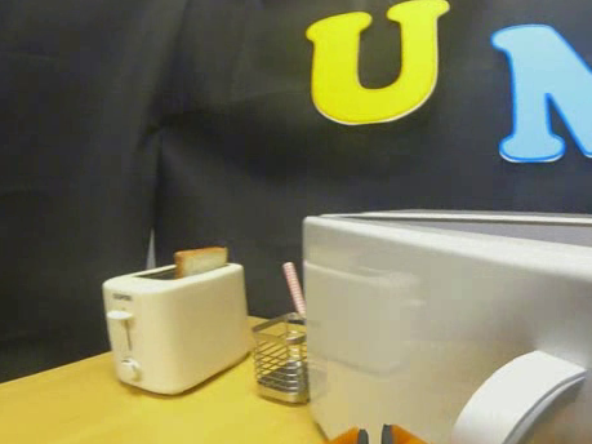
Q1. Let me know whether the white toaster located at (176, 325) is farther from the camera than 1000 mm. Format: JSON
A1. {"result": false}

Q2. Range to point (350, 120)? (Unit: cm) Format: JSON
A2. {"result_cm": 80.1}

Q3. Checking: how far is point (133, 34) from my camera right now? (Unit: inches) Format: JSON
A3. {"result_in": 38.6}

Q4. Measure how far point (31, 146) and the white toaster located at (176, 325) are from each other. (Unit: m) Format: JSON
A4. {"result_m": 0.638}

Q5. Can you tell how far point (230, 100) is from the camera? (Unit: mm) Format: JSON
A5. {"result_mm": 968}

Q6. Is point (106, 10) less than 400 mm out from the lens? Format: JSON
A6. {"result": false}

